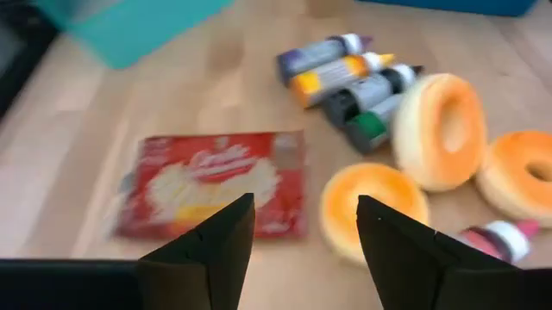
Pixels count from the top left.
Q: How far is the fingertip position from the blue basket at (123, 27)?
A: Looks like 357 millimeters.
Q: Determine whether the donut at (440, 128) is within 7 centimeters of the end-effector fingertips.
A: no
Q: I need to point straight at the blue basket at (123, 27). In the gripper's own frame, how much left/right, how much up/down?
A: It's 203 millimeters left and 91 millimeters up in the gripper's frame.
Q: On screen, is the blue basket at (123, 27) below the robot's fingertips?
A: No.
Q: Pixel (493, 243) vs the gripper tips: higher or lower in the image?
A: In the image, pixel (493, 243) appears lower than the gripper tips.
